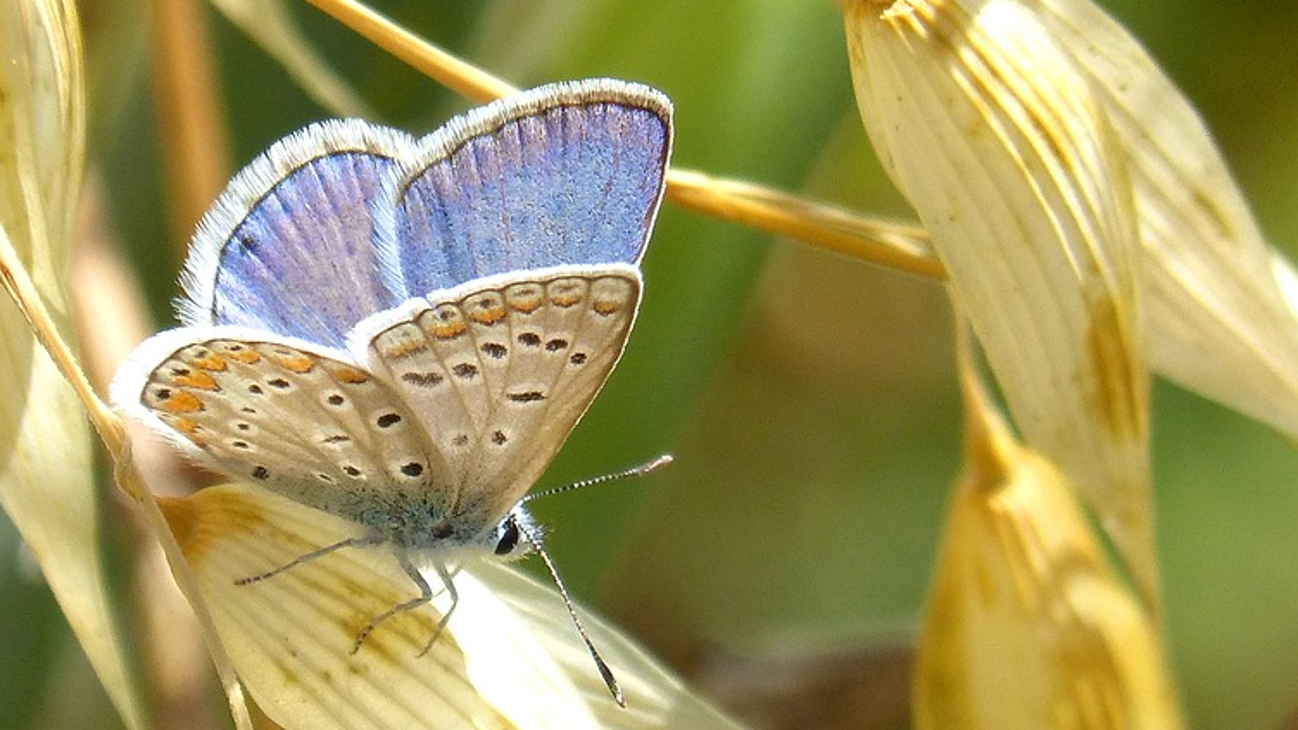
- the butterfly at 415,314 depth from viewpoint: 8 centimeters
